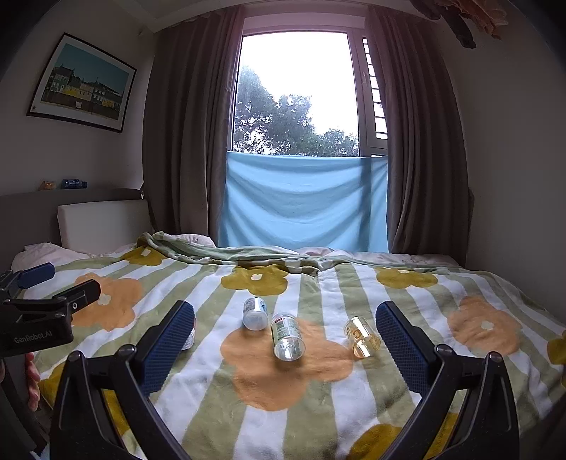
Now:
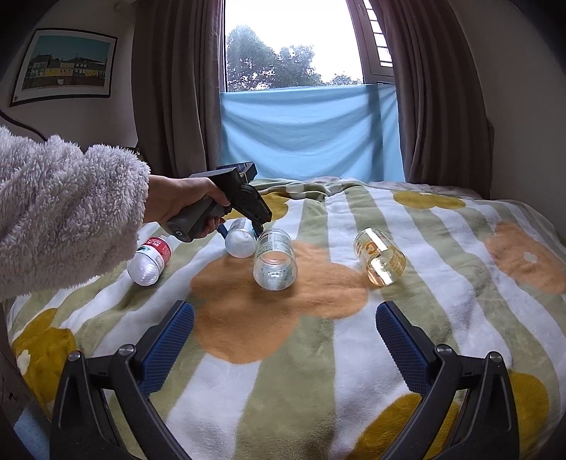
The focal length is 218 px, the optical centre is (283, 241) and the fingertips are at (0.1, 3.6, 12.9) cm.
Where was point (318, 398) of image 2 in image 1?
[327, 427]
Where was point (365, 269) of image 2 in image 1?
[351, 347]
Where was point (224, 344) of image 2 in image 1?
[258, 399]
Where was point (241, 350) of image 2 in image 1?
[272, 402]
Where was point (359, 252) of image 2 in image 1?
[348, 334]
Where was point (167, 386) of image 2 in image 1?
[228, 428]
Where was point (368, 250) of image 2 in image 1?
[354, 335]
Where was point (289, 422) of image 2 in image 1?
[313, 441]
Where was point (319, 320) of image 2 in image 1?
[321, 382]
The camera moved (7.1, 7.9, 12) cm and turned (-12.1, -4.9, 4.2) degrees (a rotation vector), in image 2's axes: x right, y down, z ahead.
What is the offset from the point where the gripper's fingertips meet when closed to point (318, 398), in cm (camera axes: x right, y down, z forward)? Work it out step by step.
Same point in image 1: (327, 427)
Lens distortion: too large to triangulate
Estimated depth ≈ 13.9 cm
Right of the camera ≈ 2.8 cm
Down from the camera ≈ 12.5 cm
Offset = (right, down, depth) - fingertips = (2.8, 12.5, 13.9) - (0.1, 3.6, 12.9) = (2.7, 8.9, 1.0) cm
If I closed now, would that point be between the fingertips? no
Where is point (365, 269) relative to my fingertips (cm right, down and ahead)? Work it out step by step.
Same point in image 1: (351, 347)
Lens distortion: too large to triangulate
Estimated depth ≈ 30.5 cm
Right of the camera ≈ 12.1 cm
Down from the camera ≈ 4.1 cm
Offset = (right, down, depth) - fingertips = (12.1, 4.1, 30.5) - (0.1, 3.6, 12.9) = (12.0, 0.5, 17.6) cm
If I closed now, would that point be between the fingertips? no
